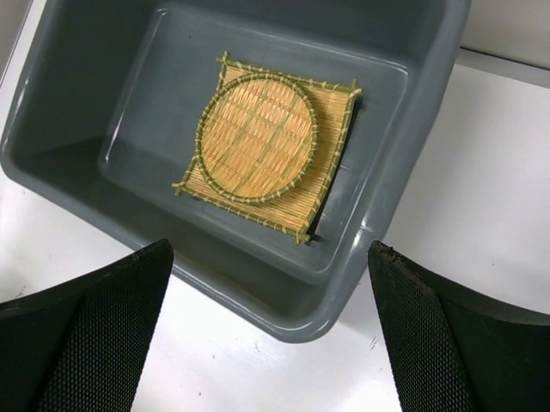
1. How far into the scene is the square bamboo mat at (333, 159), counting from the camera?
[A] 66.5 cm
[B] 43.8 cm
B
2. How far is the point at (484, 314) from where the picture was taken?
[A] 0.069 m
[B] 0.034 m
A
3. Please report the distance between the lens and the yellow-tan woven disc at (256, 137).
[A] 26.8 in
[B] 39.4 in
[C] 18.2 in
C
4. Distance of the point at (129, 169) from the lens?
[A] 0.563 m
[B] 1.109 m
A
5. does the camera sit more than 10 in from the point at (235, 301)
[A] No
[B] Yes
B
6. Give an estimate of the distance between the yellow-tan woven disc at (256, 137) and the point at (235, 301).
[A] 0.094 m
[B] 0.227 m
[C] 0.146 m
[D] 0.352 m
B
